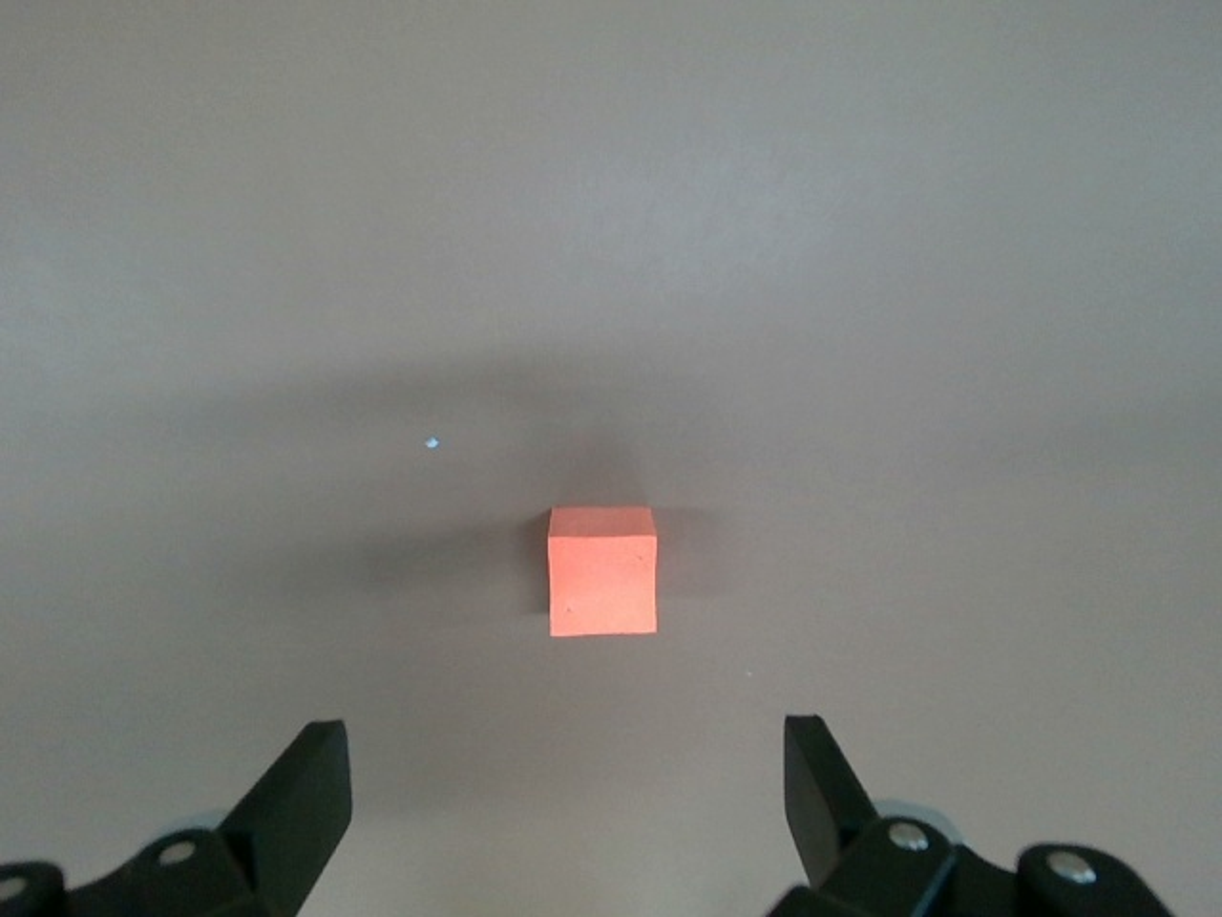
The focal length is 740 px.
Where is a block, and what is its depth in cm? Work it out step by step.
Pixel: (606, 570)
Edges: (548, 572), (657, 572)
Apparent size = 657 - 548 = 109 px
Physical size ≈ 6.2 cm
Depth = focal length · physical size / apparent size = 740 · 6.2 / 109 = 42.1 cm
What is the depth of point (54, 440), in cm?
46.0
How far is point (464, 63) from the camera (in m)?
0.415
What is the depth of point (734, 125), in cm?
42.6
